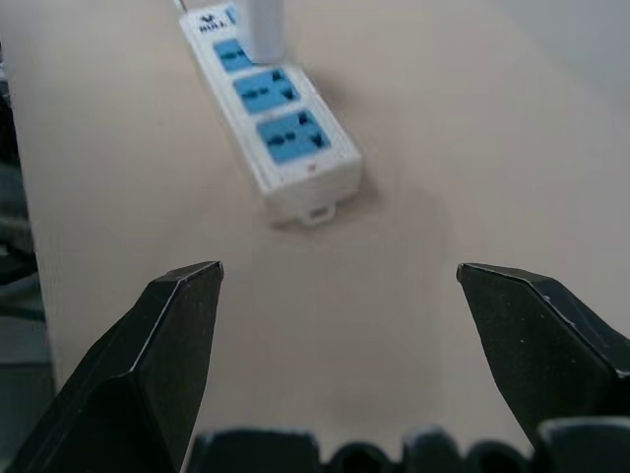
Operator: Of pixel (574, 398) and pixel (199, 305), which sits deeper in the scene?
(1) pixel (199, 305)
(2) pixel (574, 398)
Robot: 1
Operator: Pixel (35, 121) and pixel (291, 127): which is further from the camera?
(1) pixel (35, 121)
(2) pixel (291, 127)
Robot: 1
Operator: I'm wondering how far pixel (291, 127) is from pixel (356, 188).
(1) 0.025 m
(2) 0.049 m
Robot: 2
